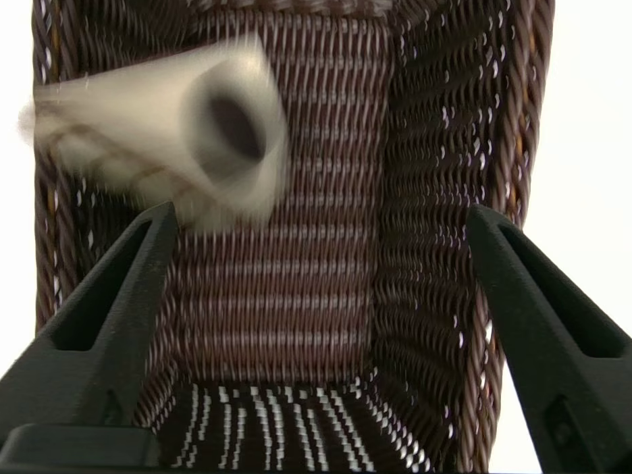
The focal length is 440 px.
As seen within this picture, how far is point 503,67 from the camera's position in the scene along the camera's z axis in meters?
0.194

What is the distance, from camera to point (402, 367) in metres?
0.254

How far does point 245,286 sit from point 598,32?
294 mm

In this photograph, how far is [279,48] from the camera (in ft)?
0.862

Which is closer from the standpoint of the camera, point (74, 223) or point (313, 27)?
point (74, 223)

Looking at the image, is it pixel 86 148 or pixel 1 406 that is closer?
pixel 1 406

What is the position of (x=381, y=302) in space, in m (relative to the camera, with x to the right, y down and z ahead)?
(0.040, 0.042, 0.282)

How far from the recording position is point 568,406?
0.086m

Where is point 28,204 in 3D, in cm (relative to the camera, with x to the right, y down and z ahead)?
(-18.0, -2.1, 26.0)

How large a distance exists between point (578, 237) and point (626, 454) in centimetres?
29.2

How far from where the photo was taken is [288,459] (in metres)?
0.222

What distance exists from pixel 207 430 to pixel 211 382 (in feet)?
0.140

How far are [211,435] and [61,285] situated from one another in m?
0.119

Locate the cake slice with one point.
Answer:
(163,140)

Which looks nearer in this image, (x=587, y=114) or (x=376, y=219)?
(x=376, y=219)

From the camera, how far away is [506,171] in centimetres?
19.1

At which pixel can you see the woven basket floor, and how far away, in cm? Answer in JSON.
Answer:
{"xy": [285, 296], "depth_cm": 27.9}

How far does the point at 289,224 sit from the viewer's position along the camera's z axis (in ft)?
0.901

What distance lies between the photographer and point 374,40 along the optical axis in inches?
10.72
